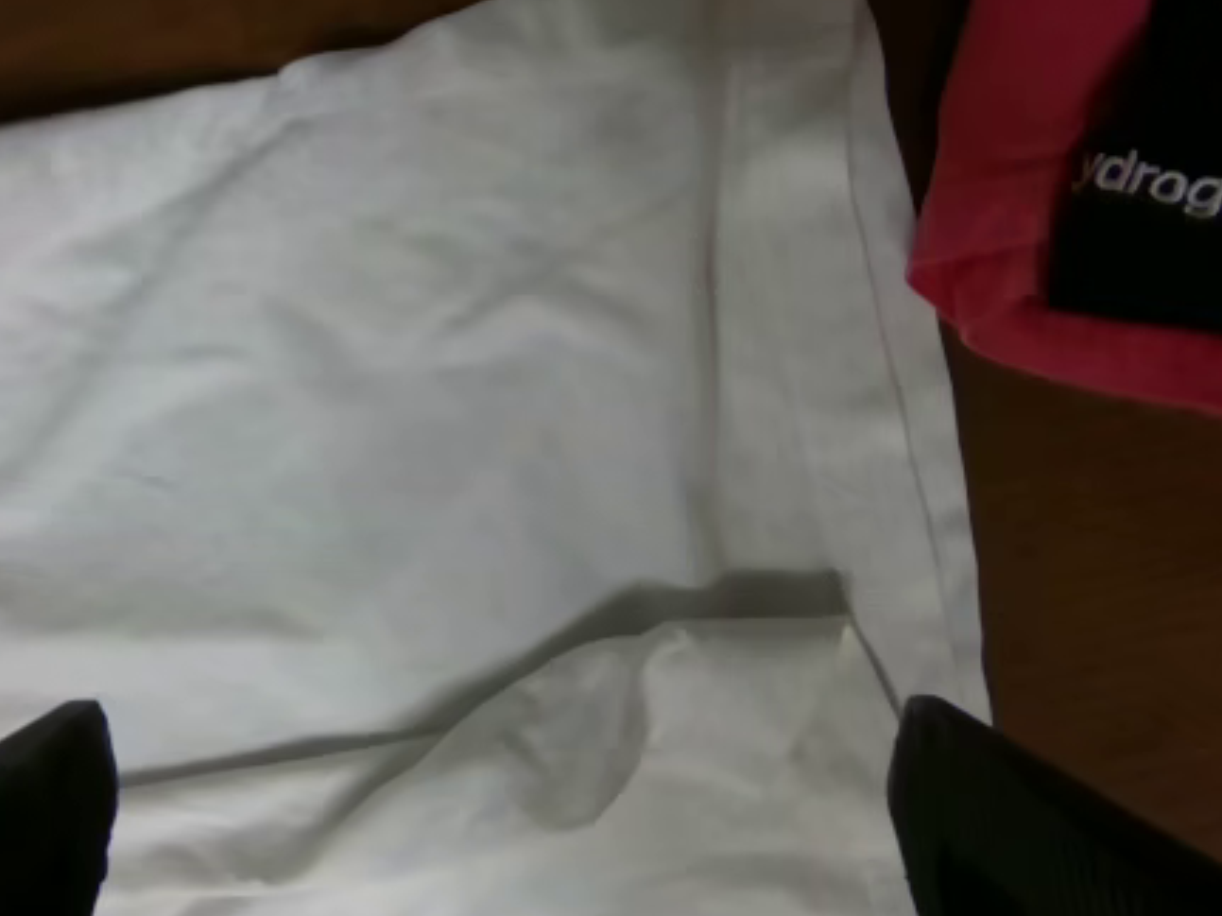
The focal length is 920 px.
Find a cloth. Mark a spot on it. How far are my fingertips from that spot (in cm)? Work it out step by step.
Where the fingertips would meet: at (494, 776), depth: about 9.5 cm
Cloth: at (199, 404), depth: about 26.0 cm
Ahead = object depth - fingertip depth = 26.0 - 9.5 = 16.5 cm
Right of the fingertips: about -8.4 cm
Down from the fingertips: about -4.5 cm
Total distance = sqrt(ahead^2 + right^2 + down^2) = sqrt(16.5^2 + (-8.4)^2 + (-4.5)^2) = 19.1 cm
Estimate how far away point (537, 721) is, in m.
0.238
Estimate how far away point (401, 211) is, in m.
0.245
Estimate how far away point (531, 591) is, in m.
0.253
